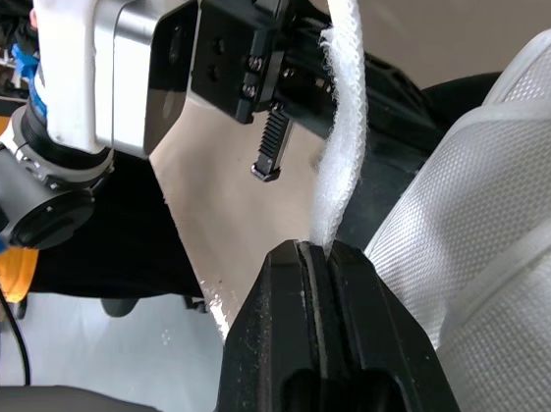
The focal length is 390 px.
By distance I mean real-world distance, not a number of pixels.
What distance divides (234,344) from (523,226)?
0.225 ft

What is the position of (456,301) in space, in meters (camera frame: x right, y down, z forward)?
(0.043, 0.023, 0.091)

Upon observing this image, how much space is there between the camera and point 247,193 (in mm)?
245

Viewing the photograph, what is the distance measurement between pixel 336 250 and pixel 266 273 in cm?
1.7

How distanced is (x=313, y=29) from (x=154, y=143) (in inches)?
2.75

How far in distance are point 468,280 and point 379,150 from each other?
0.056m

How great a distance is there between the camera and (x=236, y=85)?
13.7 centimetres

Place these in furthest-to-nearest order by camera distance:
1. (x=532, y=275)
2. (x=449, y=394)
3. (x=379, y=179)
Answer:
(x=379, y=179)
(x=532, y=275)
(x=449, y=394)

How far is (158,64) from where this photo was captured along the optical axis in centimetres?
10.6

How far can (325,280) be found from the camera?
71mm

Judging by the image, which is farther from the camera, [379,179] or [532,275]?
[379,179]

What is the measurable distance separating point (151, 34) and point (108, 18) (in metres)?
0.011

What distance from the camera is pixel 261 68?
5.20 inches

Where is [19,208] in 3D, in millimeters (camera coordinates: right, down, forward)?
(-167, 2, 250)

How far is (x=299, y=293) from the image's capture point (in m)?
0.066

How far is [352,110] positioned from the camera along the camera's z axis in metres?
0.076

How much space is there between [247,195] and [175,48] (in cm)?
13.6

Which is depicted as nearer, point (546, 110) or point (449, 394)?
point (449, 394)

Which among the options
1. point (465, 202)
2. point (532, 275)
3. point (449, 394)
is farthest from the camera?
point (465, 202)

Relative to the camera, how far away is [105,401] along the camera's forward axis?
27.7 centimetres

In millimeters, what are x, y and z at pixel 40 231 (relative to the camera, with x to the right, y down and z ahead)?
(-160, 17, 261)

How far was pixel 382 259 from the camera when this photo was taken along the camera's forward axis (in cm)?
11.6

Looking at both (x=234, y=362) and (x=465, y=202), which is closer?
(x=234, y=362)
